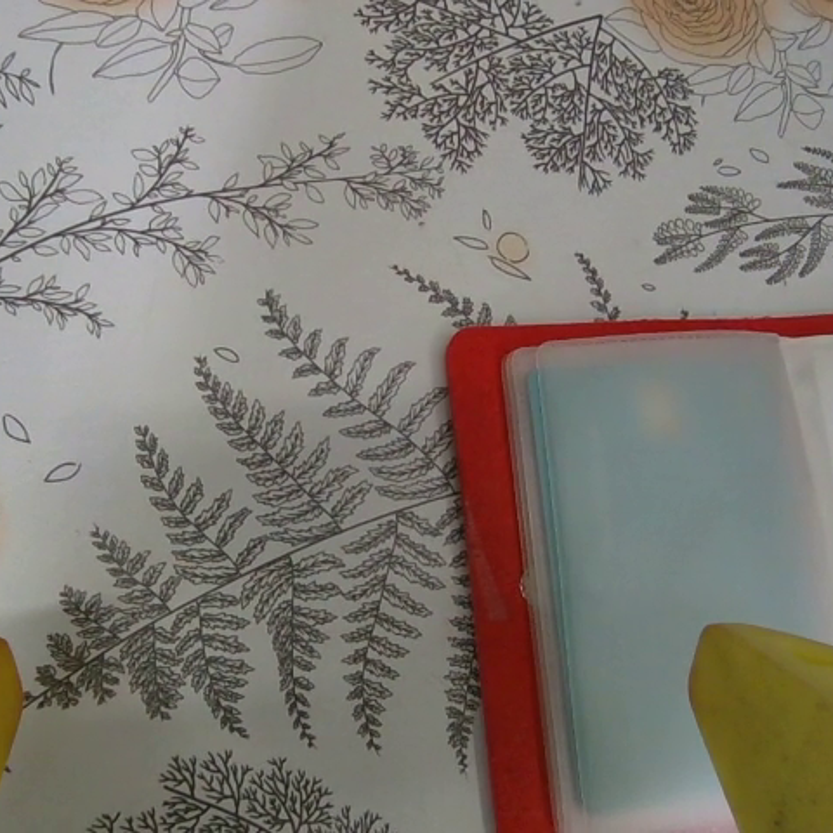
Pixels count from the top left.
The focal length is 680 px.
How far does the hand need to go straight ahead to be even with the teal credit card at (672, 459), in centimetres? Digits only.

5.2

Does reaching the teal credit card at (672, 459) mean moving the hand left or right?

right

